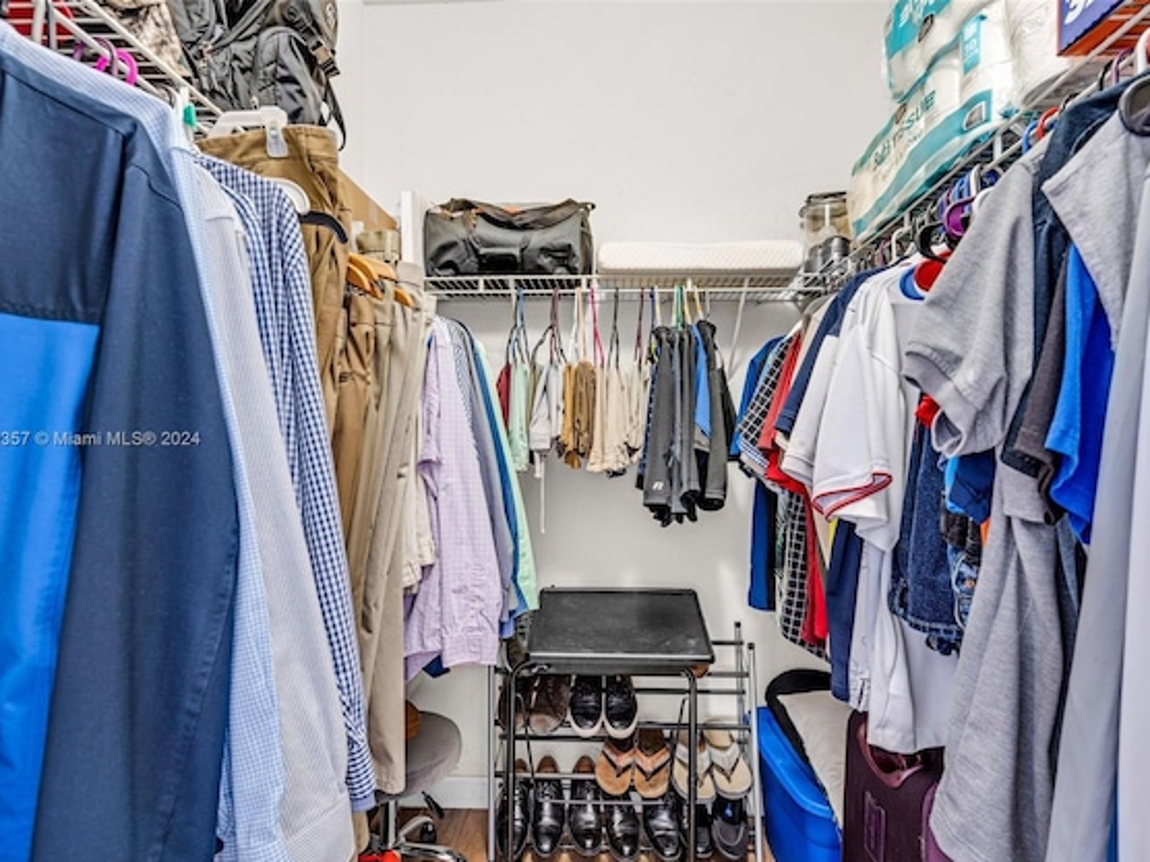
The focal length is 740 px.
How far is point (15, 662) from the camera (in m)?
0.80
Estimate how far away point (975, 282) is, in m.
1.18
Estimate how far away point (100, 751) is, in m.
0.82
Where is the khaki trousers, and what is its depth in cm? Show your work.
Location: (387, 530)
Edges: (379, 786), (391, 298)
Apparent size = √((391 − 379)² + (786 − 298)²) = 488 px
Real size ≈ 102.0 cm
Depth = focal length × real size ÷ apparent size = 740 × 102.0 ÷ 488 = 154.7 cm
